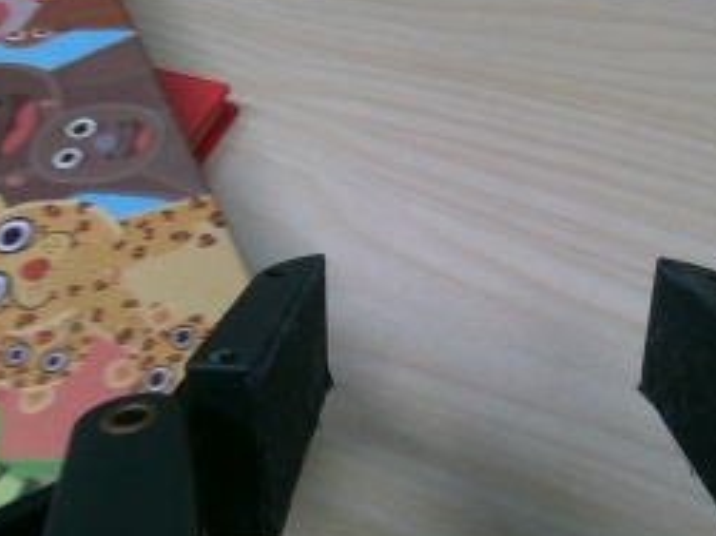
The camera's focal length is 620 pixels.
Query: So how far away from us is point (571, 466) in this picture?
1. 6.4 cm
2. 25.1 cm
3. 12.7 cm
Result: 3. 12.7 cm
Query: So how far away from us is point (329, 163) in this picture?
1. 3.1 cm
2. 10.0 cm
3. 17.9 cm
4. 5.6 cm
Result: 3. 17.9 cm
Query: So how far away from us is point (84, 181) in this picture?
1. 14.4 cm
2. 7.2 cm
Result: 1. 14.4 cm
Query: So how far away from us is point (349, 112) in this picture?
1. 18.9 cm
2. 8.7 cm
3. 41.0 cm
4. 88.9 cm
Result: 1. 18.9 cm
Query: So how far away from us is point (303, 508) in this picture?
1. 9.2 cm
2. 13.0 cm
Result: 2. 13.0 cm
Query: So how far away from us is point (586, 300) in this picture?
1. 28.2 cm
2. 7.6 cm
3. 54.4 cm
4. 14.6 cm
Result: 4. 14.6 cm
